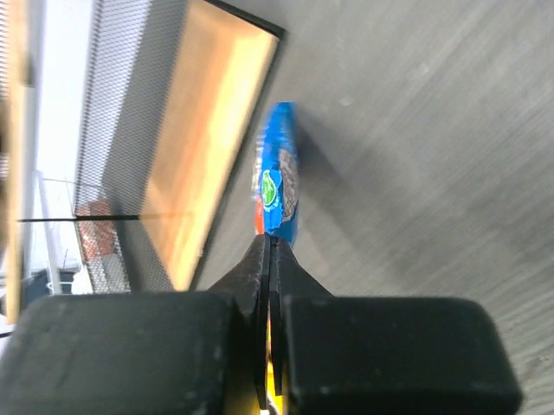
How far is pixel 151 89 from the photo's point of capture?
0.467 metres

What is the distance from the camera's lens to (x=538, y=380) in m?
0.145

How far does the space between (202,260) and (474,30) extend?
30.3 centimetres

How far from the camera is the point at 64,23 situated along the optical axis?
18.64 inches

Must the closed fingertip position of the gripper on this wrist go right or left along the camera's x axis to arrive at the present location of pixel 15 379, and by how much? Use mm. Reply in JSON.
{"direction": "left", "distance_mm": 20}

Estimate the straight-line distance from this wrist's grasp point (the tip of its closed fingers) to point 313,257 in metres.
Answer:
0.099

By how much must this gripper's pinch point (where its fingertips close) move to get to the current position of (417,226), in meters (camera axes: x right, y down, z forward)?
(0.079, -0.007, 0.036)

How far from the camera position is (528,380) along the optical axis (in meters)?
0.148

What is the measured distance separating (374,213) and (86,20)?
0.510 metres

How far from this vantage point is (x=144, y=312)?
3.3 centimetres

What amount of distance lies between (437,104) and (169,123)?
0.298 metres

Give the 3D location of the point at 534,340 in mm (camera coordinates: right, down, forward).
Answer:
(112, 58, 146)

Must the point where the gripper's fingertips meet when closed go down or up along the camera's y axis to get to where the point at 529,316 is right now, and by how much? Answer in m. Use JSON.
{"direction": "down", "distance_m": 0.030}

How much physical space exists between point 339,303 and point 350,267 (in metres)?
0.192

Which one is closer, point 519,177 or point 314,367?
point 314,367

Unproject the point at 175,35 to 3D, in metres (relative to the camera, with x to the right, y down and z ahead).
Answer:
(-0.123, -0.206, 0.402)

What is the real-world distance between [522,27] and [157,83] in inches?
16.41

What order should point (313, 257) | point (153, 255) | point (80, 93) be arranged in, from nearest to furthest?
1. point (313, 257)
2. point (153, 255)
3. point (80, 93)

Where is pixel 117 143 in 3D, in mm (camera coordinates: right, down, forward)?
(-282, -110, 590)

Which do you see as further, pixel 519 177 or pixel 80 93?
pixel 80 93

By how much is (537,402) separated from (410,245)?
0.280 ft

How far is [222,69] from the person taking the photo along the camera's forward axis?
0.303 m

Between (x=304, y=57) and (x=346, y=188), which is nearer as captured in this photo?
(x=346, y=188)

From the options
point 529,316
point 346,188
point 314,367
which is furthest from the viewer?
point 346,188

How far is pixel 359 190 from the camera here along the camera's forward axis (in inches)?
8.38

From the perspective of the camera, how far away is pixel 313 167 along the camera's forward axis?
0.793 feet

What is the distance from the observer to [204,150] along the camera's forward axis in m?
0.328
